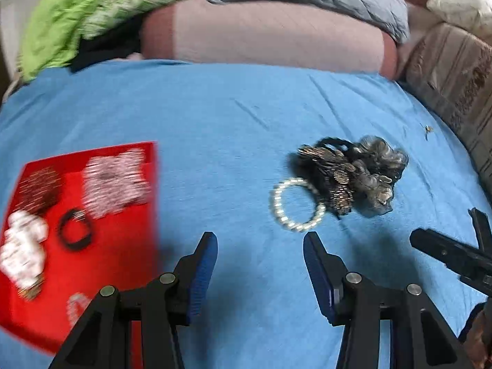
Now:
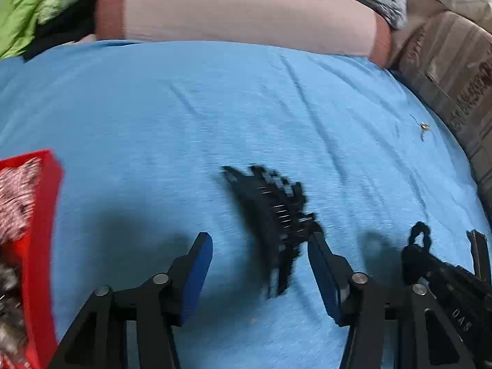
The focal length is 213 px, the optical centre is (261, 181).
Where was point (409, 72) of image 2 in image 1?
[414, 82]
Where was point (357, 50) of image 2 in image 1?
[369, 67]
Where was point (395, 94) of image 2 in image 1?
[403, 103]
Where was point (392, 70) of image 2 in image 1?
[400, 82]
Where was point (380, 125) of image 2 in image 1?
[391, 129]
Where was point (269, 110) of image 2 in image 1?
[311, 121]
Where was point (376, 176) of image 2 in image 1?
hidden
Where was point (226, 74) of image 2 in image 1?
[274, 93]
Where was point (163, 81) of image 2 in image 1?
[227, 97]
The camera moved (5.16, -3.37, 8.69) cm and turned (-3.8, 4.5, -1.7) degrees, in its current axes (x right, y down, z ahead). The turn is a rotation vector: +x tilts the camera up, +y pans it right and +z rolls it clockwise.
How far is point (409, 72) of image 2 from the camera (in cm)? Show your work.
Same point in image 1: (414, 82)
Lens distortion: too large to triangulate
Depth ≈ 45.2 cm
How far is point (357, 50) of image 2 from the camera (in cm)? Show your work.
Same point in image 1: (369, 67)
Lens distortion: too large to triangulate
Depth ≈ 45.0 cm
